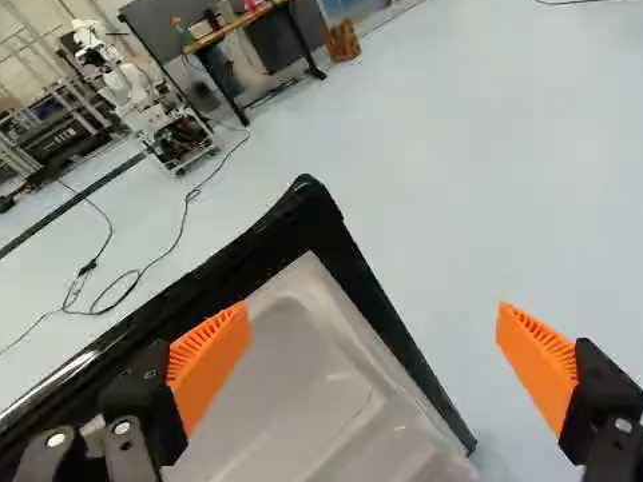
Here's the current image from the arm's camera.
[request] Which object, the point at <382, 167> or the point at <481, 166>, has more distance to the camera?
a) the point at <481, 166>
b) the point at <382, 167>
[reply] b
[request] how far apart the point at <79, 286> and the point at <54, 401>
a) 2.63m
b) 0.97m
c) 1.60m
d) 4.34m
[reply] a
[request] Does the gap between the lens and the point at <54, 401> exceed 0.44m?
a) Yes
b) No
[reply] b
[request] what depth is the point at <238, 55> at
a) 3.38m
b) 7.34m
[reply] a
